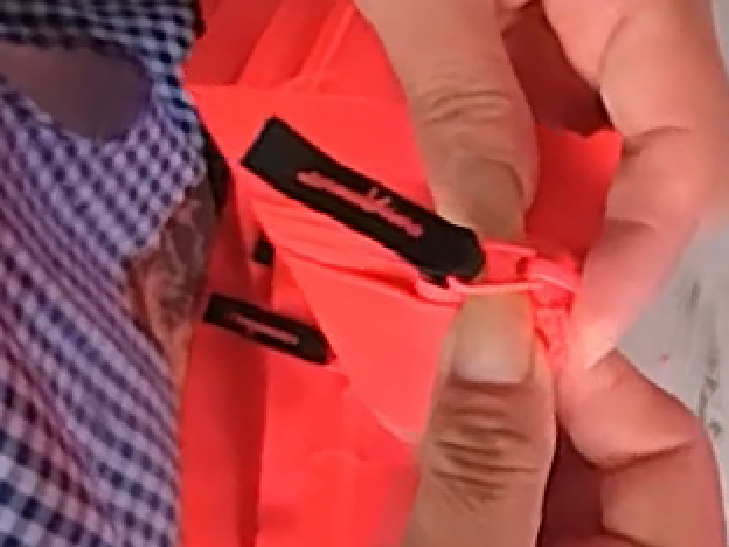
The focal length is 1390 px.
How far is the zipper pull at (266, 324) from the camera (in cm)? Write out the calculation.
Endpoints: (205, 305), (330, 351)
Actual size ≈ 4.6 cm
Apparent size = √((330 - 205)² + (351 - 305)²) = 133 px
Depth = focal length × actual size / apparent size = 1390 × 4.6 / 133 = 48.1 cm
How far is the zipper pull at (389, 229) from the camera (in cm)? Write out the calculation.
Endpoints: (245, 149), (569, 310)
Actual size ≈ 6.4 cm
Apparent size = √((569 - 245)² + (310 - 149)²) = 362 px
Depth = focal length × actual size / apparent size = 1390 × 6.4 / 362 = 24.6 cm
